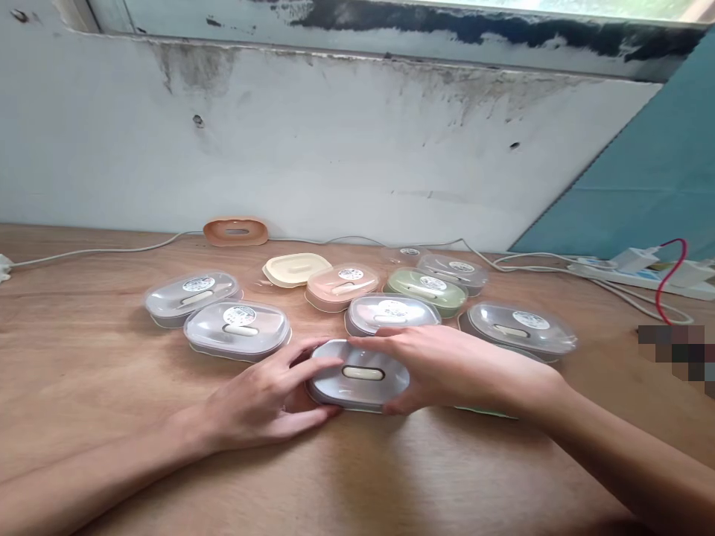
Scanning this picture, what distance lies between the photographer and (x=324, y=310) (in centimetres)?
38.9

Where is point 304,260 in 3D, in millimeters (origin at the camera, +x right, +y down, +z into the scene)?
(-104, -19, 449)

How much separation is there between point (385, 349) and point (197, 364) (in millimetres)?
240

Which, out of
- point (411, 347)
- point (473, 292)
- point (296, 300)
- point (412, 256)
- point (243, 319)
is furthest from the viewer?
point (412, 256)

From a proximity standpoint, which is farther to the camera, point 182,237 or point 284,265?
point 182,237

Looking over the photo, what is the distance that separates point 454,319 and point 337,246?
0.323 m

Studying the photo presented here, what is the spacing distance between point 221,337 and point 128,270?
0.313 m

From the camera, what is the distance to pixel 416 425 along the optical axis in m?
0.266

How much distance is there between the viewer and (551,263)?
67.7 cm

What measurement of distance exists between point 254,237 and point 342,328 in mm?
354

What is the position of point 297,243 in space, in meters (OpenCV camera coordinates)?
(-0.152, -0.081, 0.574)

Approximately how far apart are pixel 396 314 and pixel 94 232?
72.8 centimetres

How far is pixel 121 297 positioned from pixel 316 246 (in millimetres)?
401

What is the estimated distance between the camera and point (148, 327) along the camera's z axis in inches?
12.09

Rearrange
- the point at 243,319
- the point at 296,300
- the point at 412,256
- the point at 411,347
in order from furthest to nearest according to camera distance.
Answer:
1. the point at 412,256
2. the point at 296,300
3. the point at 243,319
4. the point at 411,347

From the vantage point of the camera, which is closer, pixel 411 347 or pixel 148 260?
pixel 411 347

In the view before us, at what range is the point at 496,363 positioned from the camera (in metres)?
0.192

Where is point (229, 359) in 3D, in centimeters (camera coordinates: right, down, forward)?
(-16.7, 15.9, 28.7)

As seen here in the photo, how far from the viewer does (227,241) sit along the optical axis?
20.08 inches

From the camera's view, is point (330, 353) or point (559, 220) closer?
point (330, 353)

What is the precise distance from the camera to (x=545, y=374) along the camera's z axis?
188mm

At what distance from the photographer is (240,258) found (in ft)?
1.601

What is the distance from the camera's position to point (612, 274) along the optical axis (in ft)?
2.060
